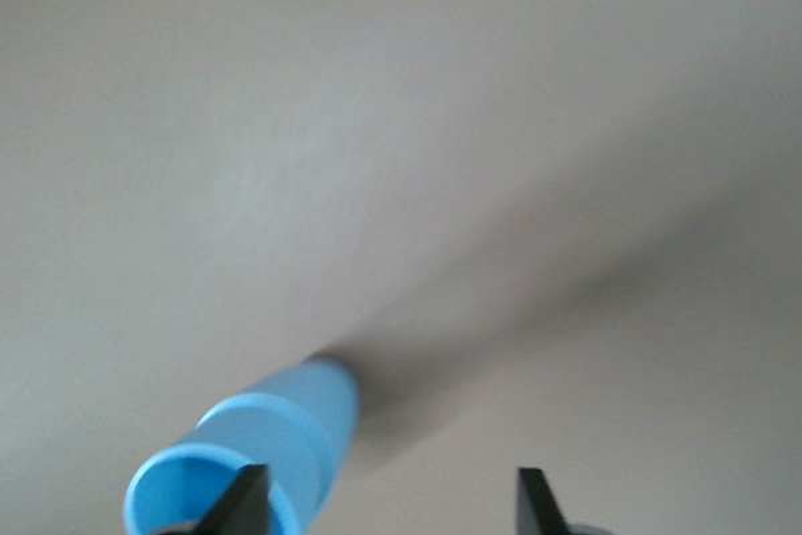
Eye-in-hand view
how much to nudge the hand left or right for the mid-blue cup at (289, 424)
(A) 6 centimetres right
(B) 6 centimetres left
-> B
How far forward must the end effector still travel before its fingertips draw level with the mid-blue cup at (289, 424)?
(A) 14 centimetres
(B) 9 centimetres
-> B
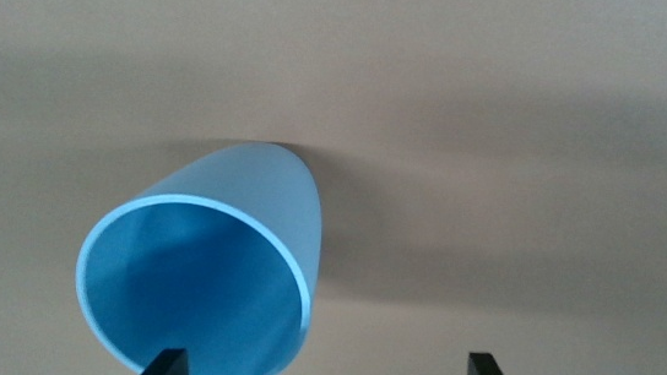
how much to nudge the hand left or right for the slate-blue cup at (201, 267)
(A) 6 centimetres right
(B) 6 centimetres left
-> B
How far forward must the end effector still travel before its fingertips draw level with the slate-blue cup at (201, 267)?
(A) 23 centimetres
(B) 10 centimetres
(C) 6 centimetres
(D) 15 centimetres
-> C
